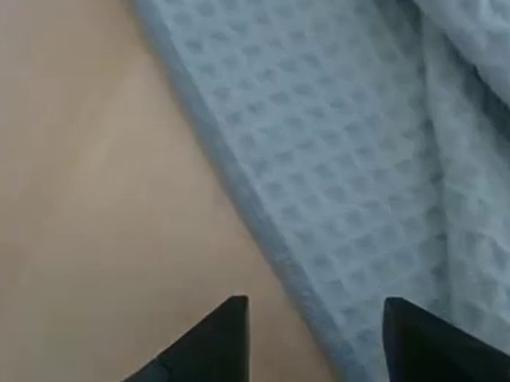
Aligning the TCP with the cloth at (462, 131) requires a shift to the right.
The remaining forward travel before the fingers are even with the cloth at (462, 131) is 30 mm.
